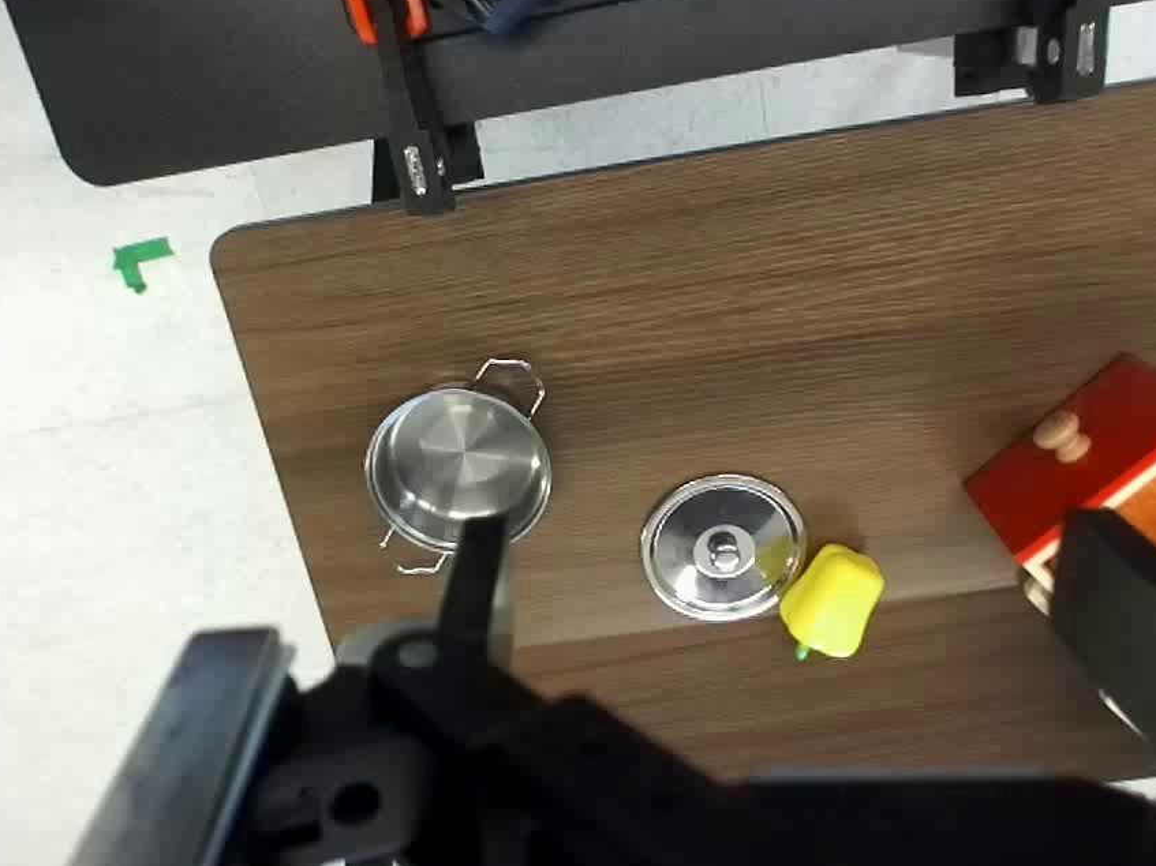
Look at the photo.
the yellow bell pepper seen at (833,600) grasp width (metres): 0.050
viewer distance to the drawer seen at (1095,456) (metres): 0.518
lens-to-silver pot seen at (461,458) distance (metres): 0.571
